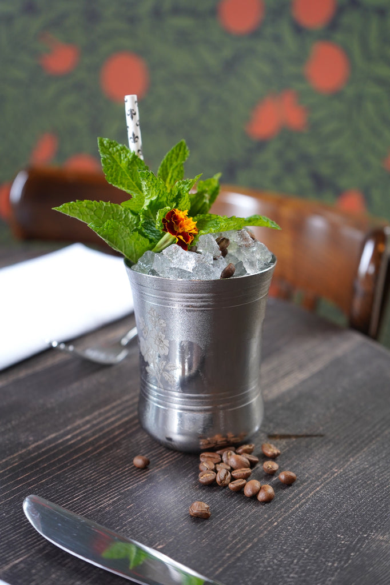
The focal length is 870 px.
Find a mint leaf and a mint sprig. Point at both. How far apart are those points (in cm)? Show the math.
Mint leaf: at (229, 223), depth ≈ 51.6 cm
Mint sprig: at (150, 201), depth ≈ 51.2 cm
Difference in the image plane ≈ 4.8 cm
Depth difference = 51.6 − 51.2 = 0.4 cm
Total distance = √(difference in the image plane² + depth difference²) = √(4.8² + 0.4²) = 4.8 cm
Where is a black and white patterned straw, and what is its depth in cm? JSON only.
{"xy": [133, 124], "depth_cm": 53.4}
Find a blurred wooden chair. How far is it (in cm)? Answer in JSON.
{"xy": [297, 247], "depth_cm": 86.5}
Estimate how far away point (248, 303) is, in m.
0.515
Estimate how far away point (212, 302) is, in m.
0.502
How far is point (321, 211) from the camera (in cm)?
84.2
